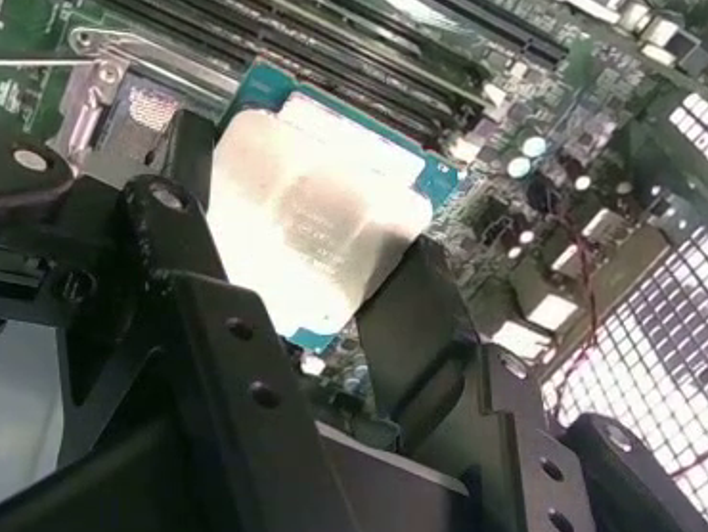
Q1. If I drew a straight line from the spot at (247, 81) to the spot at (46, 504), how long would it be (meters)?
A1. 0.084 m

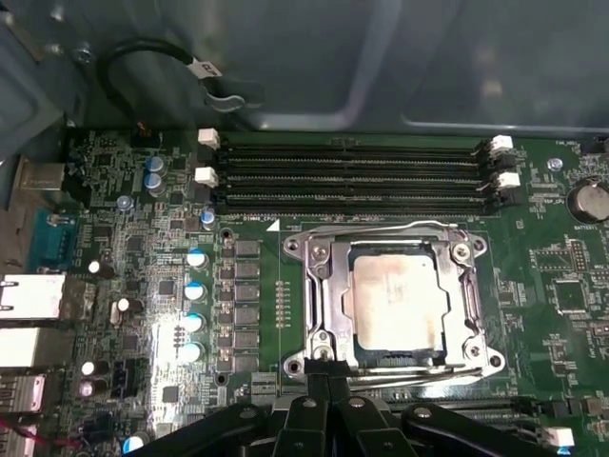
Q2. If I drew a straight line from the spot at (107, 131) to the spot at (458, 329), how long would it be (meters)?
A2. 0.201 m

